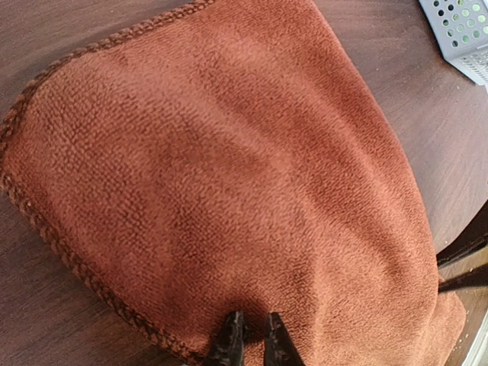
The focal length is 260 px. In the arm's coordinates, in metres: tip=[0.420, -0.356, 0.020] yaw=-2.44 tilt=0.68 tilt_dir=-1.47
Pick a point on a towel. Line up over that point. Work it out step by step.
Towel: at (207, 162)
Spot straight below the gripper: (253, 323)
Offset right in the image ≈ -0.020 m
Offset up in the image ≈ 0.061 m
Image right, in the arm's axes = (cos(yaw), sin(yaw)) = (cos(-2.44), sin(-2.44)) = (-0.764, -0.645)
Image up, in the arm's axes = (-sin(yaw), cos(yaw)) = (0.645, -0.764)
Move = offset right × image right + offset up × image up = -0.020 × (-0.764, -0.645) + 0.061 × (0.645, -0.764) = (0.055, -0.034) m
New position = tip + move = (0.420, -0.356) + (0.055, -0.034) = (0.475, -0.390) m
Distance to move = √(0.055² + (-0.034)²) = 0.065 m
Already lined up (within 0.02 m)? 0.065 ≥ 0.02, so no
